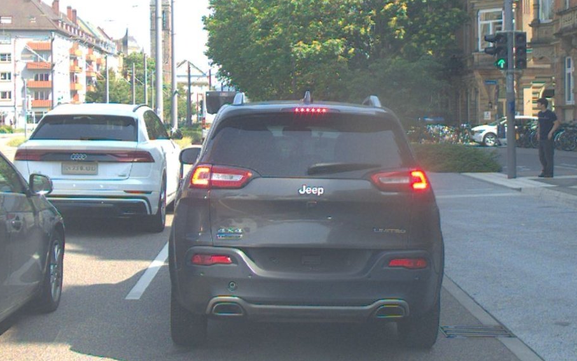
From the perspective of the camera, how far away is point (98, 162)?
12.8 metres

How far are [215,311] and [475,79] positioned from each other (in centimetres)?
5834

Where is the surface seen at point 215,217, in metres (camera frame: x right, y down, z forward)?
(-0.45, 0.22, 6.39)

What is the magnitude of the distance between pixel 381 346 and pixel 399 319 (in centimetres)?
47

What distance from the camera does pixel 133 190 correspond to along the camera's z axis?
12961 millimetres

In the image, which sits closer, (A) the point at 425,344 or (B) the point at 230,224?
(B) the point at 230,224

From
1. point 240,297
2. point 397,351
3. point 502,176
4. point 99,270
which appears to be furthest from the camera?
point 502,176

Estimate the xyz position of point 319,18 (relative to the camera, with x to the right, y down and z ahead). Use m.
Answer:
(2.09, -10.50, 69.66)

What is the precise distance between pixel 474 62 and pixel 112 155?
50777mm

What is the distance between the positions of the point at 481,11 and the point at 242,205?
56921 millimetres

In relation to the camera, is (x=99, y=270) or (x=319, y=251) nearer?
(x=319, y=251)

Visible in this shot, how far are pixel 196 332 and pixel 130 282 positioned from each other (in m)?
3.55

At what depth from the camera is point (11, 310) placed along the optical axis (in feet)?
21.8

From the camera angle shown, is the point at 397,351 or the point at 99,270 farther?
the point at 99,270

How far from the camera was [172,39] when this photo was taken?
178ft

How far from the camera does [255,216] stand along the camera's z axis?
6.34 metres

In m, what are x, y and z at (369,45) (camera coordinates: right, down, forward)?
(5.35, -8.40, 66.96)

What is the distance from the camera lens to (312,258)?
20.9 feet

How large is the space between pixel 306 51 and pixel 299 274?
184ft

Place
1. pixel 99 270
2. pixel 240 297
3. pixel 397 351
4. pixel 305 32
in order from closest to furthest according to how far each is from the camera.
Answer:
pixel 240 297 < pixel 397 351 < pixel 99 270 < pixel 305 32

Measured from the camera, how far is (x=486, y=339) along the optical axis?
742 cm

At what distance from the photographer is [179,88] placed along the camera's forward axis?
5454cm

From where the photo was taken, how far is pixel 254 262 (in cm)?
631
